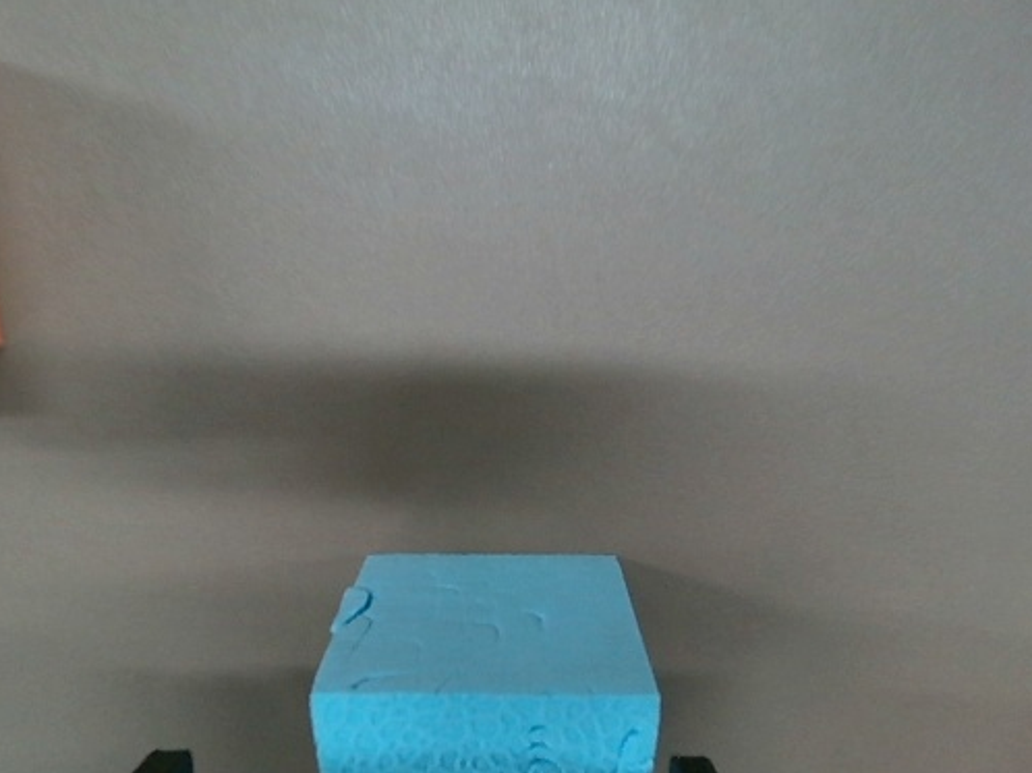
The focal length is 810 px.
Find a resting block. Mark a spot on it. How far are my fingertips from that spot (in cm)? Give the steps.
Where the fingertips would meet: at (434, 772), depth ≈ 16.4 cm
Resting block: at (485, 693), depth ≈ 13.2 cm
Ahead = object depth − fingertip depth = 13.2 − 16.4 = -3.2 cm
Right of the fingertips ≈ 1.0 cm
Down from the fingertips ≈ -2.5 cm
Distance = √(ahead² + right² + down²) = √((-3.2)² + 1.0² + (-2.5)²) = 4.2 cm
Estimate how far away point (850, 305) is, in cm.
17.2
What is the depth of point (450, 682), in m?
0.136
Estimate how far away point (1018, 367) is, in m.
0.175
